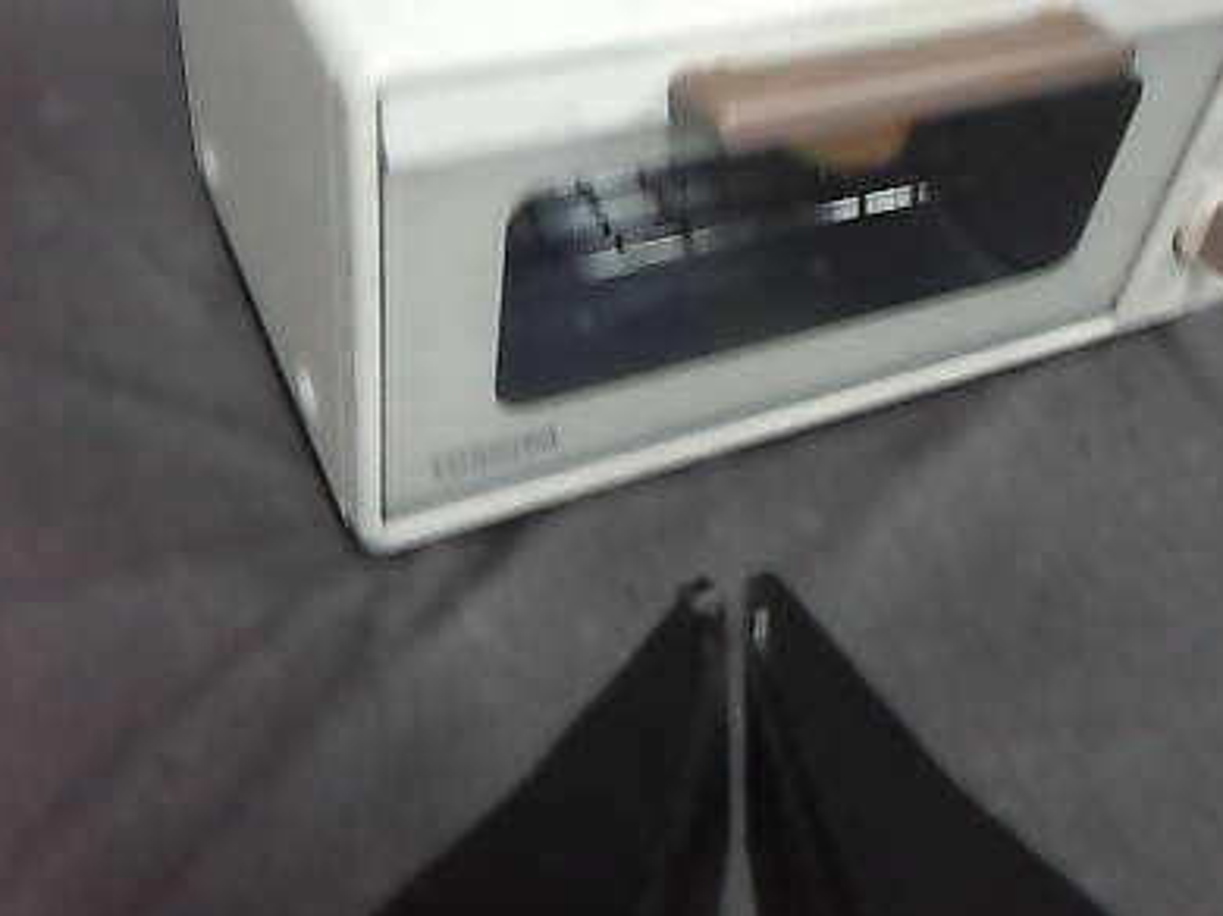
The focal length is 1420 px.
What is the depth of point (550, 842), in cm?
8.0
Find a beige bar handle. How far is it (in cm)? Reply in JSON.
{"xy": [810, 101], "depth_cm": 34.8}
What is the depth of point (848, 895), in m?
0.074
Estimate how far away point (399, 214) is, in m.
0.346
